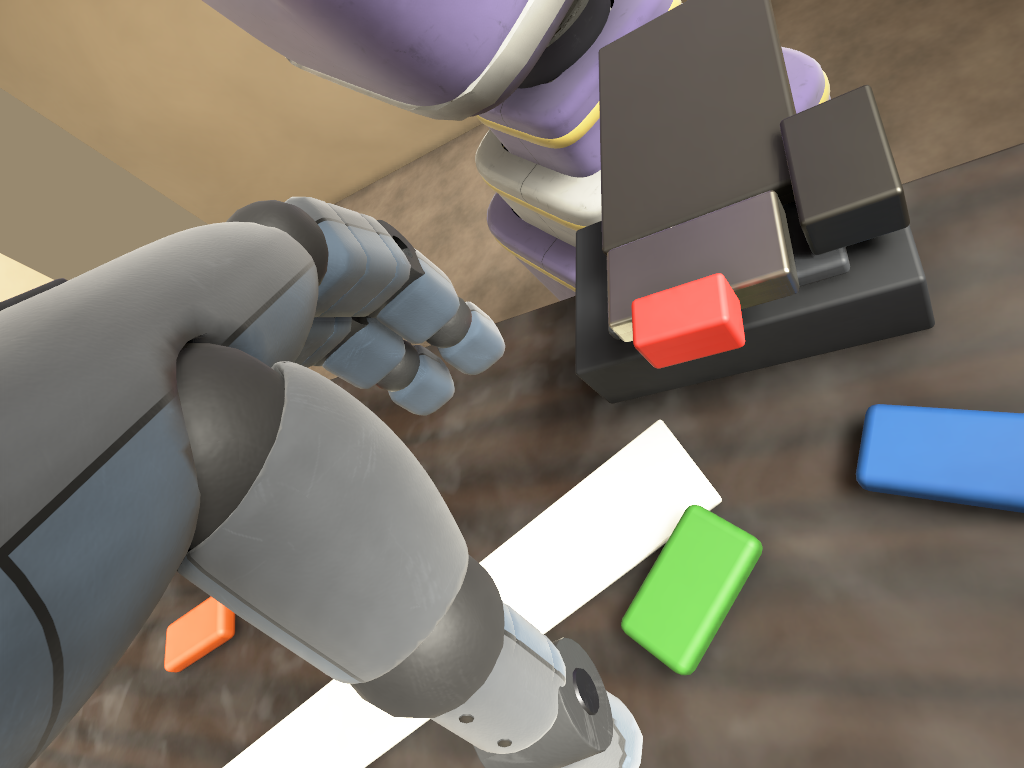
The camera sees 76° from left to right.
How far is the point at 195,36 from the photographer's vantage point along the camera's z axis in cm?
169.5

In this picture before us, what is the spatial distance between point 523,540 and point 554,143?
45.7 centimetres

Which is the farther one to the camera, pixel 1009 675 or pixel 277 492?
pixel 1009 675

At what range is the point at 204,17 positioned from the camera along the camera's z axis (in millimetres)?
1648

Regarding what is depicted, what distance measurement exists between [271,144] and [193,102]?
0.754 feet

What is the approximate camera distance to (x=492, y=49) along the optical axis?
0.416 m

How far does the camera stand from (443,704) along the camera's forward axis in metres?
0.084

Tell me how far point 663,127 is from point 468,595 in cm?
24.5

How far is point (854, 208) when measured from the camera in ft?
0.674

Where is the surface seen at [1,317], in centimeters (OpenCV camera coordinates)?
(-4.9, -0.6, 6.3)

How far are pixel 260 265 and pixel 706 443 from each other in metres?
0.215

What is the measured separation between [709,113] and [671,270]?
8.5 cm

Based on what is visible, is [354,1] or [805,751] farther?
[354,1]

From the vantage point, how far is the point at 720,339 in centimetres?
19.5

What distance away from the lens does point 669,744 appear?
22.8cm

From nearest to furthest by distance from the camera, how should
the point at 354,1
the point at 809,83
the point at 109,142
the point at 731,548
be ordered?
the point at 731,548 → the point at 354,1 → the point at 809,83 → the point at 109,142

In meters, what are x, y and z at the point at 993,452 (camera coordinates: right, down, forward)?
(0.147, 0.021, 0.199)

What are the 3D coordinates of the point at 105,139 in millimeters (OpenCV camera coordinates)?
(-1253, -754, 2016)

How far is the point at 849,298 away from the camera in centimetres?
22.3

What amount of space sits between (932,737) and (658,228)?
0.614ft

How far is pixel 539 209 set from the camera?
2.381ft

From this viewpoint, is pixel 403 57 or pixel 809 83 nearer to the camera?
pixel 403 57

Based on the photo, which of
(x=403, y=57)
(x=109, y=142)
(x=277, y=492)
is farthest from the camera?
(x=109, y=142)
